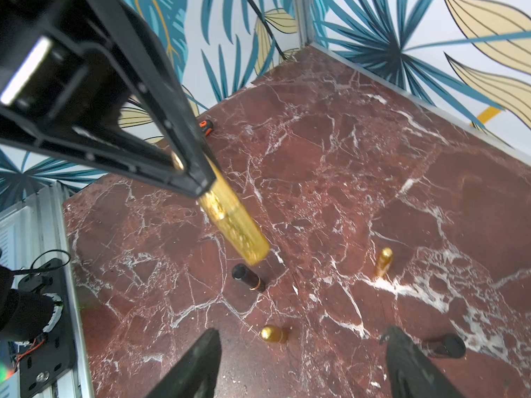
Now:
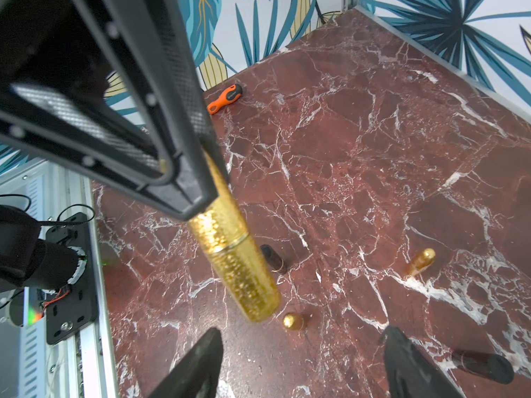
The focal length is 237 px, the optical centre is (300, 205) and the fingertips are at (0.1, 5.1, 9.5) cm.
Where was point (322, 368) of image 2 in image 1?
[305, 377]
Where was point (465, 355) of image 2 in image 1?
[429, 341]
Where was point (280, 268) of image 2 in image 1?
[257, 286]
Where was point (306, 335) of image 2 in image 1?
[287, 348]
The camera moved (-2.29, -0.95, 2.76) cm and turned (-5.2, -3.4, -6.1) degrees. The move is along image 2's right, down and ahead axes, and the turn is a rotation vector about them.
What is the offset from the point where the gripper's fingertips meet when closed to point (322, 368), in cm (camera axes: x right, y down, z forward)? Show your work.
In image 1: (305, 377)
Lens distortion: small
Corrected for the turn = (305, 377) rotated by (5.2, 3.4, 6.1) degrees = (302, 347)
Parallax in y = 347 − 368 = -21 px
Pixels from centre = 347 − 205 = 142 px
Depth = (focal length × move down − pixels from centre × move ahead) / parallax = (237 × (-0.95) − 142 × 2.76) / (-21) = (-225.15 − 391.92) / (-21) = -617.07 / (-21) = 29.4 cm
Right of the camera ≈ 2.7 cm
Down from the camera ≈ 19.0 cm
From the fingertips = (right, down, depth) − fingertips = (2.7, 19.0, 29.4) − (0.1, 5.1, 9.5) = (2.6, 13.9, 19.9) cm
Between the fingers? no
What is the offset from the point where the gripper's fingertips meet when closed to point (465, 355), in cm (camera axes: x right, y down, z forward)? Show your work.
In image 1: (429, 341)
Lens distortion: small
Corrected for the turn = (429, 341) rotated by (5.2, 3.4, 6.1) degrees = (427, 331)
Parallax in x = 427 − 465 = -38 px
Pixels from centre = 427 − 300 = 127 px
Depth = (focal length × move right − pixels from centre × move ahead) / parallax = (237 × (-2.29) − 127 × 2.76) / (-38) = (-542.73 − 350.52) / (-38) = -893.25 / (-38) = 23.5 cm
Right of the camera ≈ 16.4 cm
Down from the camera ≈ 14.0 cm
From the fingertips = (right, down, depth) − fingertips = (16.4, 14.0, 23.5) − (0.1, 5.1, 9.5) = (16.3, 8.9, 14.0) cm
Between the fingers? no
